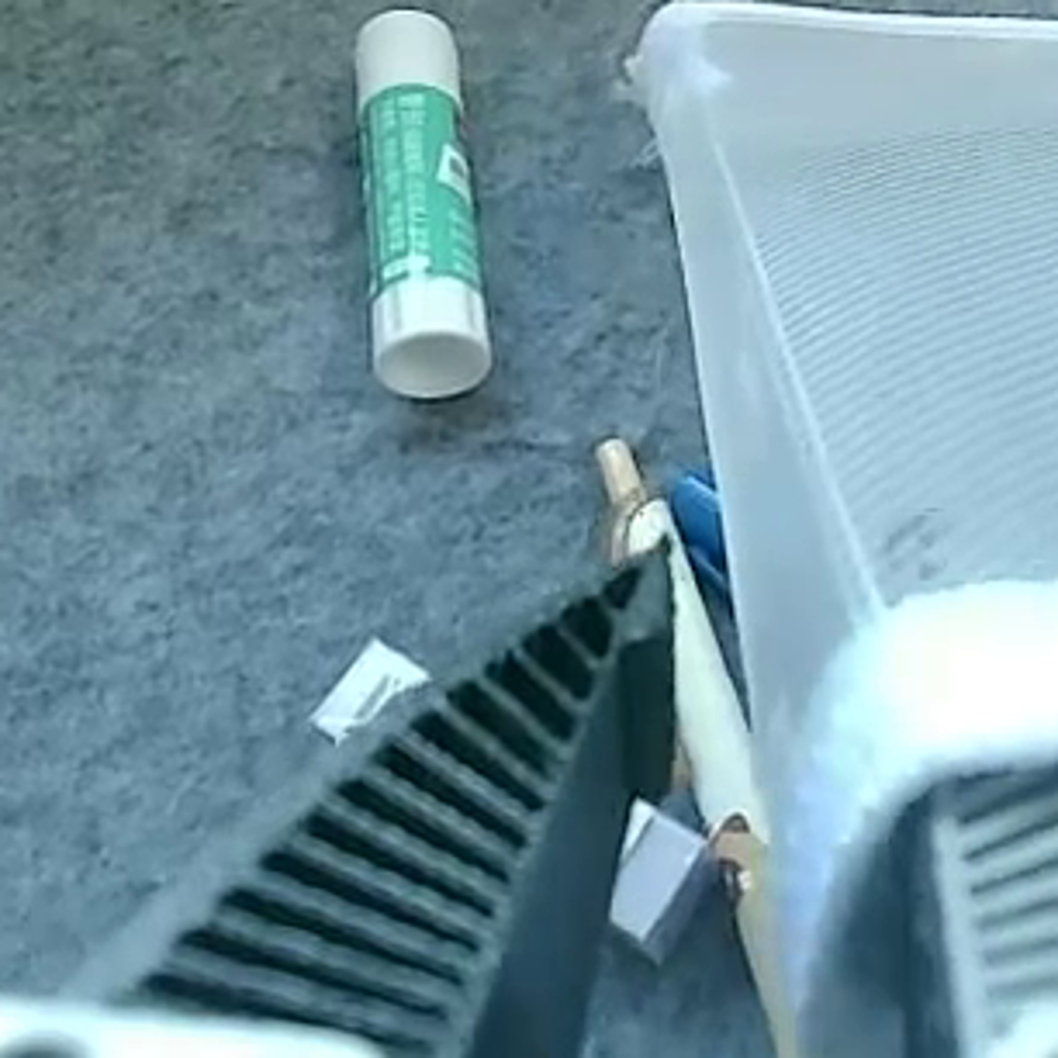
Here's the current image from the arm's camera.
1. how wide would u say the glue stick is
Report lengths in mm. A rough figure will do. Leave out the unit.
18
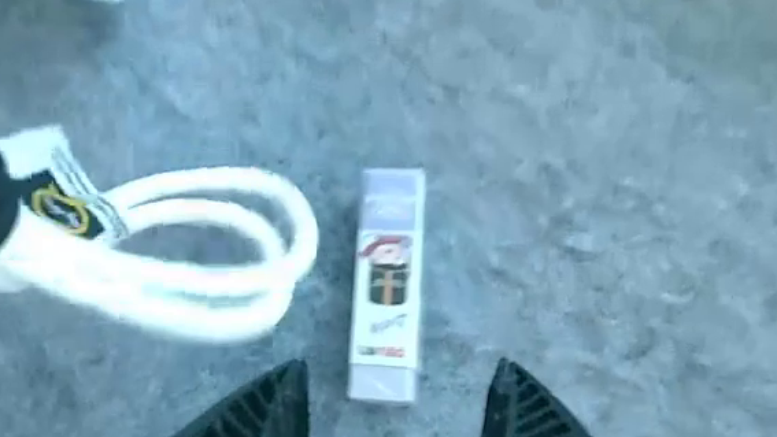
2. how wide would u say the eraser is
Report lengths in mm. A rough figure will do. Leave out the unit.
17
